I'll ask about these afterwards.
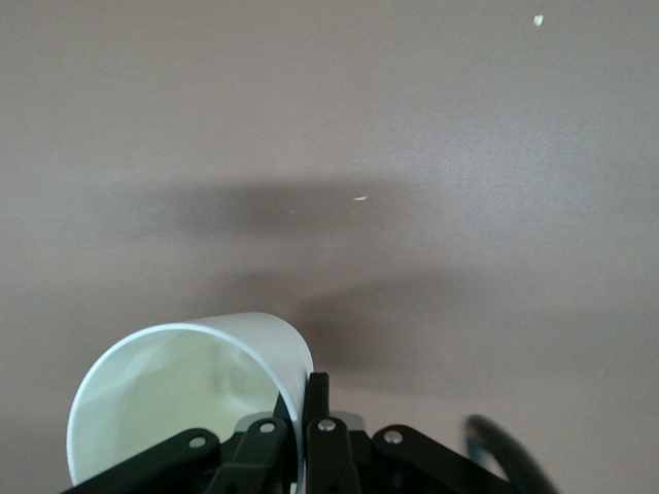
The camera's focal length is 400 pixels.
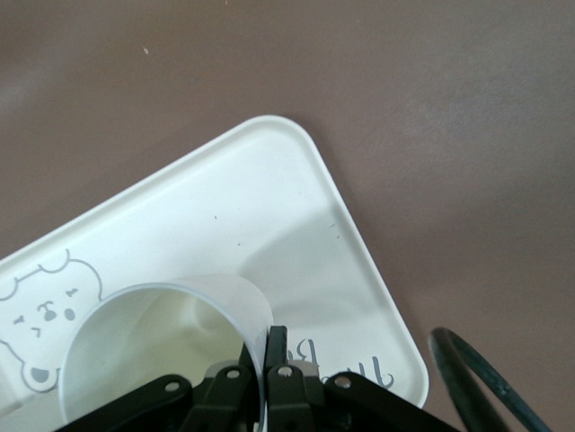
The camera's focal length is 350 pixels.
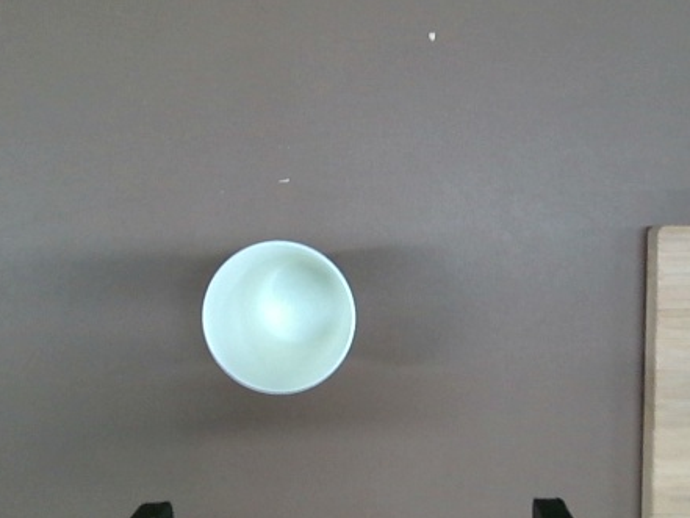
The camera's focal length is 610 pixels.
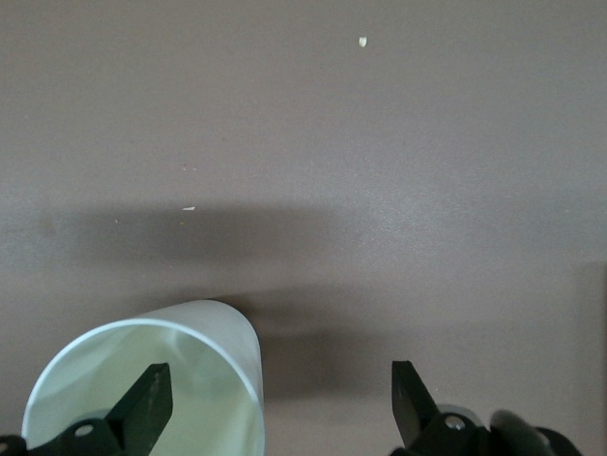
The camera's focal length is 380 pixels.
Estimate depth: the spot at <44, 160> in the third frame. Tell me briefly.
Maybe 390 millimetres.
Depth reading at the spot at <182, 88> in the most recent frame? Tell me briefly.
About 195 millimetres.
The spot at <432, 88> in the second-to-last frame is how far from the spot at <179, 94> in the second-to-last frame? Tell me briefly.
About 155 millimetres.
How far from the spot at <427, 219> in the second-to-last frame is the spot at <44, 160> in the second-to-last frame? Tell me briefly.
Around 239 millimetres.
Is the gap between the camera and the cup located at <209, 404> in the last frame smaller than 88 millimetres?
no
